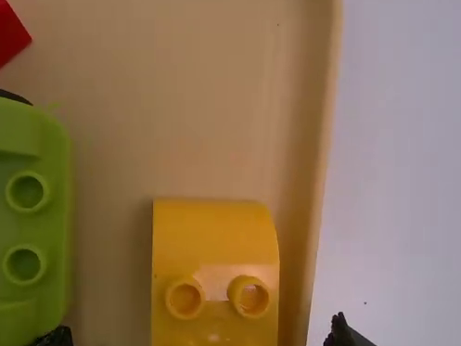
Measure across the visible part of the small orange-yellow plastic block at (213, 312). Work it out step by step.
Actual span ≈ 3.1 cm
Opposite edges: (151, 312), (276, 313)
Span in pixels = √((276 − 151)² + (313 − 312)²) = 125 px
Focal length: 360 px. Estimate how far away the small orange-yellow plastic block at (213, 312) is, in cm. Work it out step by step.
Depth = focal length × actual span / span in pixels = 360 × 3.1 / 125 = 8.9 cm
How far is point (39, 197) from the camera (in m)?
0.080
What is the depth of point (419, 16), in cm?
11.9
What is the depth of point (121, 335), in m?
0.107
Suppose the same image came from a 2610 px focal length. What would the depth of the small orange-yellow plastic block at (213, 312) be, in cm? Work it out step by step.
Depth = focal length × actual span / span in pixels = 2610 × 3.1 / 125 = 64.7 cm
